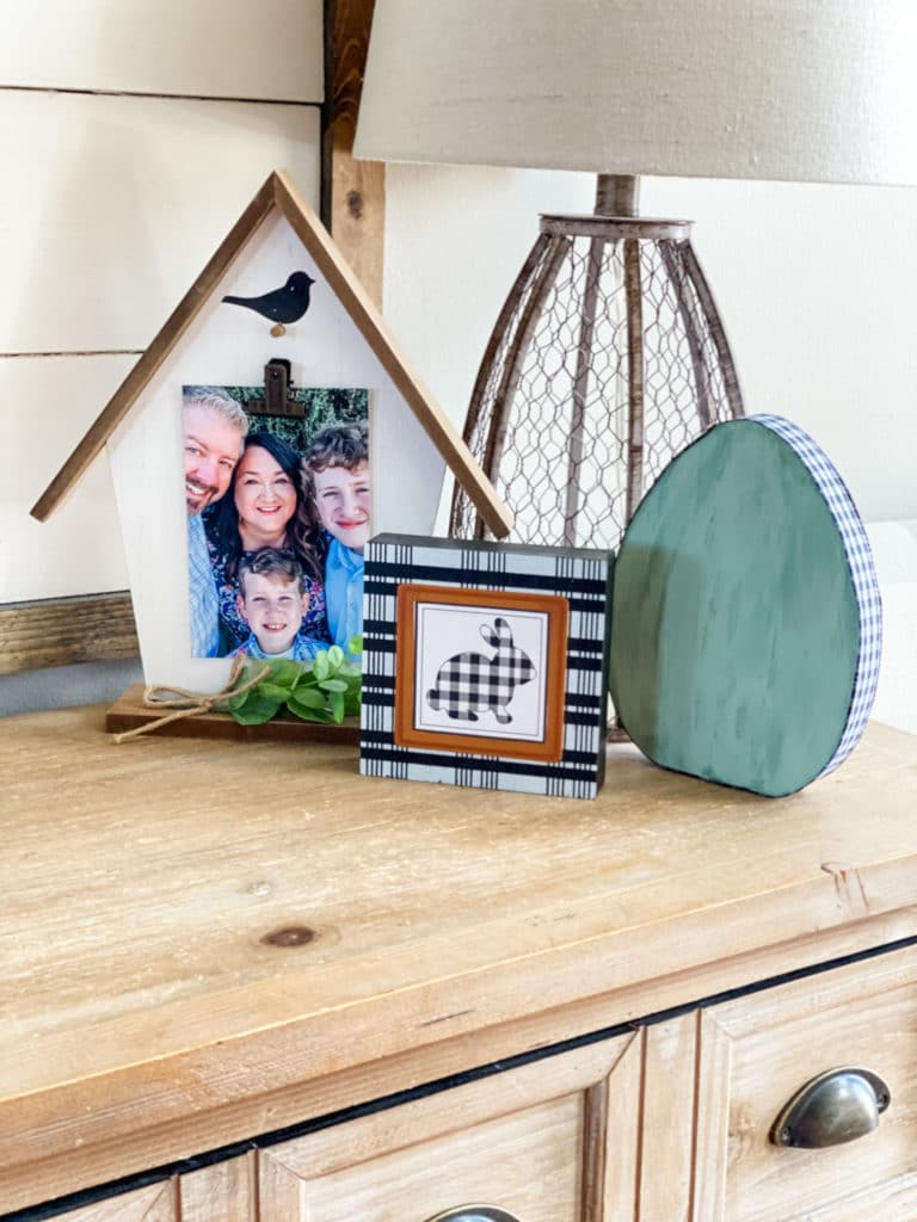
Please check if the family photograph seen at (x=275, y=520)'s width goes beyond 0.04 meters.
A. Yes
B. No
A.
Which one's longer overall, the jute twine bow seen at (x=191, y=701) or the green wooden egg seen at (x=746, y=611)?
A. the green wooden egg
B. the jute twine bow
A.
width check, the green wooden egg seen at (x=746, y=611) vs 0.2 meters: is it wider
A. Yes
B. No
B.
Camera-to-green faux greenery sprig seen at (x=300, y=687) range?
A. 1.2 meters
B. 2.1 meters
A.
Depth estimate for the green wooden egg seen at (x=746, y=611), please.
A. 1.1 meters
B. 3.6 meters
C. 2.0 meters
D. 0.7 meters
A.
